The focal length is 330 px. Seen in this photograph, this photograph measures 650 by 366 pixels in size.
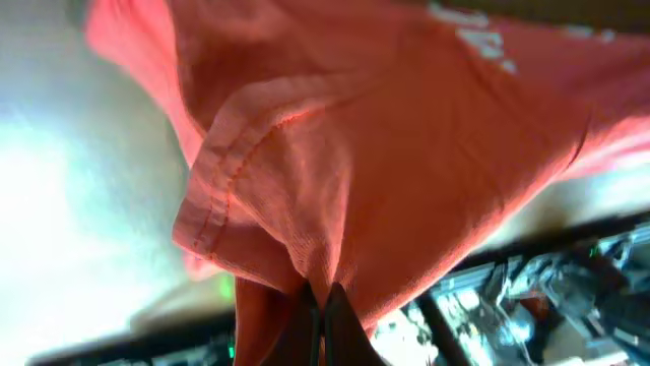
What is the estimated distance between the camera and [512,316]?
0.483 meters

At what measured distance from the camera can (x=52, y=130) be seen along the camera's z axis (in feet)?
0.619

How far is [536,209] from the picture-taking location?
41.0cm

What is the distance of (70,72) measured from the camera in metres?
0.173

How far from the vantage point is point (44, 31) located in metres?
0.159

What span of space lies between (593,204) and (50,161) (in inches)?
23.27

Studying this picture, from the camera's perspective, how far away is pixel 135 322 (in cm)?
32.8

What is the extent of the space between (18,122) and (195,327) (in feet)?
0.878

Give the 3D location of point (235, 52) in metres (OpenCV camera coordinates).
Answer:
(-0.052, -0.074, 0.184)

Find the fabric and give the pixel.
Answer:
[335, 153]

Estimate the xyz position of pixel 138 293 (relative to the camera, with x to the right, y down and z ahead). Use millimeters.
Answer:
(-173, 100, 300)

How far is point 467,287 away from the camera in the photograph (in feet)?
1.528

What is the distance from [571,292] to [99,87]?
586 mm

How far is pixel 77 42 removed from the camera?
16.5cm

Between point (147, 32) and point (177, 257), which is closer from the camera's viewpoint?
point (147, 32)

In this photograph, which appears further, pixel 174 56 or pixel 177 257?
pixel 177 257

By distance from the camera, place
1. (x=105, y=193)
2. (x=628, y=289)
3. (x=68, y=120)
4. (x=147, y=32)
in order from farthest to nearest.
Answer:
(x=628, y=289) → (x=105, y=193) → (x=68, y=120) → (x=147, y=32)

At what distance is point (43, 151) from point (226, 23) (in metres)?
0.135
